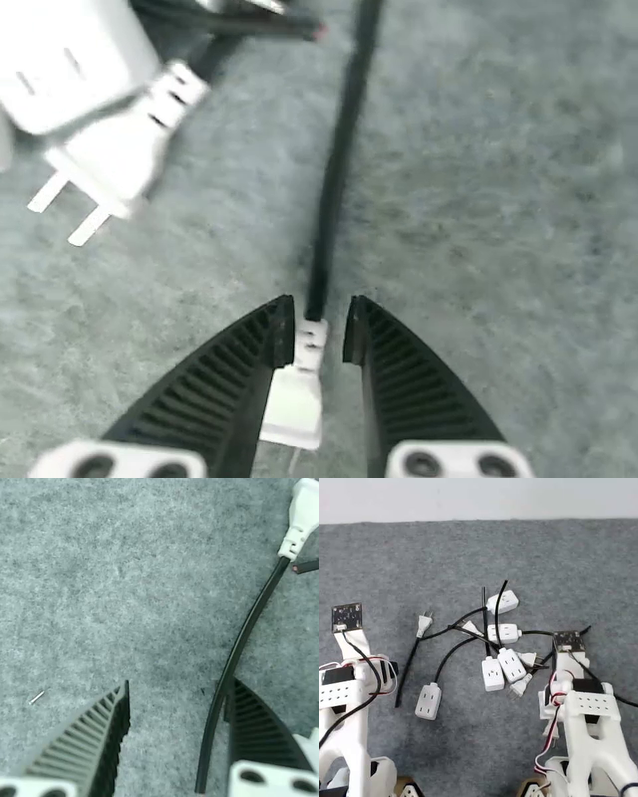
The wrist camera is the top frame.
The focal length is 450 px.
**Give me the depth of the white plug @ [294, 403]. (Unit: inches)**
5.3in.

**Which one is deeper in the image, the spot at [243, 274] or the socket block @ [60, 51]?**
The spot at [243, 274].

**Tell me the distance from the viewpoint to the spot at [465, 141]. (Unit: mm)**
117mm.

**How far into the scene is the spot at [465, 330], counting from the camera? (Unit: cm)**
13.3cm.

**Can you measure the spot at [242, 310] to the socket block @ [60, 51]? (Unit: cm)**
7.7cm.

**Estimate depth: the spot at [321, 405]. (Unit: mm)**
141mm.

